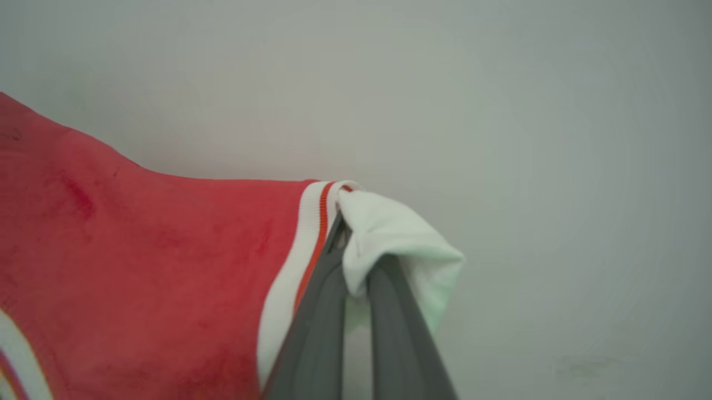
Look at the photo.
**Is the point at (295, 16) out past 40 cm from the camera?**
no

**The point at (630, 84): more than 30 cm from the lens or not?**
no

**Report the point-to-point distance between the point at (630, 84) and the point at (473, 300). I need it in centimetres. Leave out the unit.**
27.8

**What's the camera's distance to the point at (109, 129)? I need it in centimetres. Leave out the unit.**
32.5

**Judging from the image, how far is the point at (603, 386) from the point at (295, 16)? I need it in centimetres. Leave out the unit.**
64.6

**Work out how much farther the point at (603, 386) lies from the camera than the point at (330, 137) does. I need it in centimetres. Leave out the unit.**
8.3

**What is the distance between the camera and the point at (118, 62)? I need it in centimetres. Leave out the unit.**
29.4

